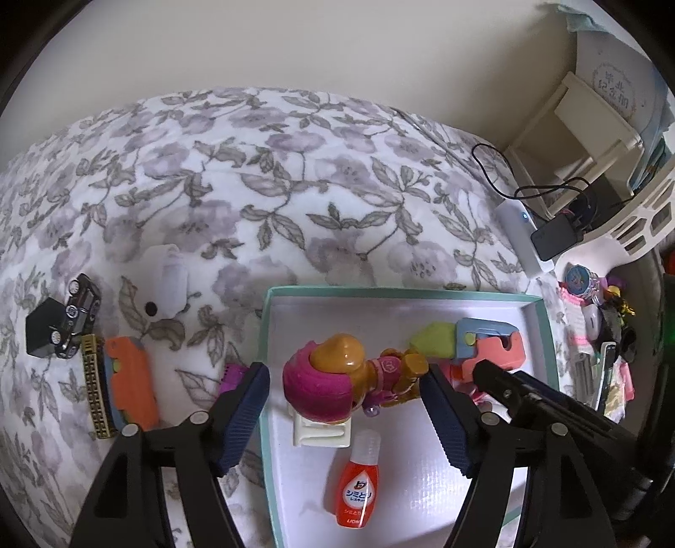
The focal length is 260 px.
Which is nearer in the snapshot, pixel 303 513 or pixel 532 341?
pixel 303 513

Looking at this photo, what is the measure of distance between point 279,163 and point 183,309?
17.3cm

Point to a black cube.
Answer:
[42,329]

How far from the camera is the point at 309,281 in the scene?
0.205 meters

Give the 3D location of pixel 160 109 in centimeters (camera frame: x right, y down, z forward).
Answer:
(-27.3, -28.3, 24.1)

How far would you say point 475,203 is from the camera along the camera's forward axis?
0.299 m

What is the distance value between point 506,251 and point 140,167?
1.506ft

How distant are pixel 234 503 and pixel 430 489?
0.501 feet

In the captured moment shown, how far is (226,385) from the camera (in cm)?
15.2

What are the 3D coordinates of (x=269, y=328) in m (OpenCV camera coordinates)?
(-0.052, 0.023, 0.181)

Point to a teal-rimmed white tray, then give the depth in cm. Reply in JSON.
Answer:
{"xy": [379, 290], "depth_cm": 18.5}

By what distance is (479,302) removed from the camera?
0.726 feet

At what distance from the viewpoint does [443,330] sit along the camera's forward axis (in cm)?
18.5

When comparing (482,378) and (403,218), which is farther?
(403,218)

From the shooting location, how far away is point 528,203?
1.219 ft

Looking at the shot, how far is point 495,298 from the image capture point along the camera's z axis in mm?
220

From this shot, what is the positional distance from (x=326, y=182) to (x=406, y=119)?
9.22 inches

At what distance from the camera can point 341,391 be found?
9.7 centimetres

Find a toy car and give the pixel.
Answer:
(78, 312)

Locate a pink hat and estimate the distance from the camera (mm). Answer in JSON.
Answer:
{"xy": [329, 379], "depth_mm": 98}

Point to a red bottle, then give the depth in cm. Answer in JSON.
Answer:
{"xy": [357, 489], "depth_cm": 13.6}

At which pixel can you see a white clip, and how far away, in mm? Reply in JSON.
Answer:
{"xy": [320, 429], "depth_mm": 124}

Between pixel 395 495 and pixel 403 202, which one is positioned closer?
pixel 395 495
